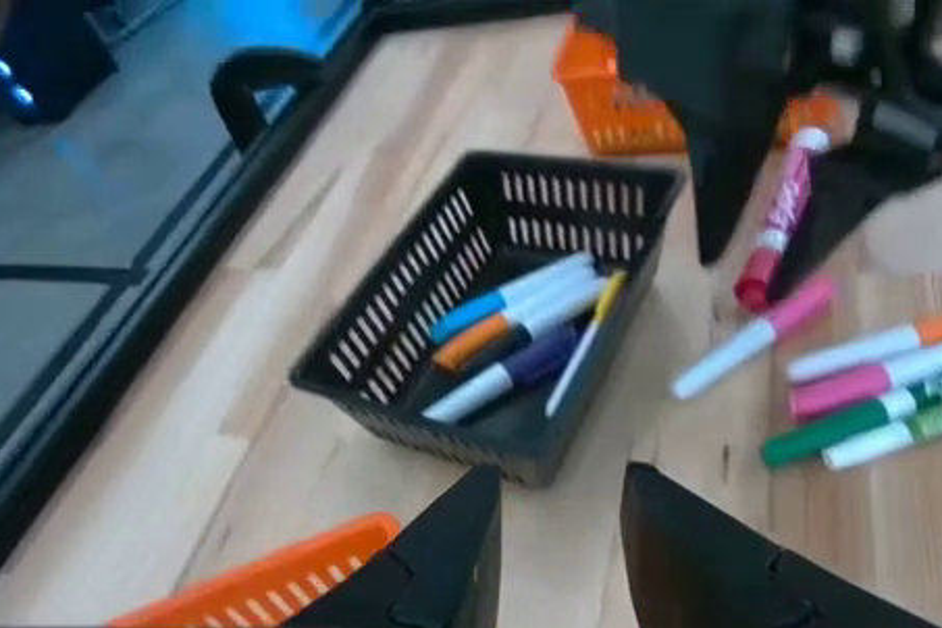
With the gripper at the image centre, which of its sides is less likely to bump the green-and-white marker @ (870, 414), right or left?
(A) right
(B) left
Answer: B
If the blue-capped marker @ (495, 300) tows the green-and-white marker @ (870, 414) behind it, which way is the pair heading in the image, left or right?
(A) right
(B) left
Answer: B
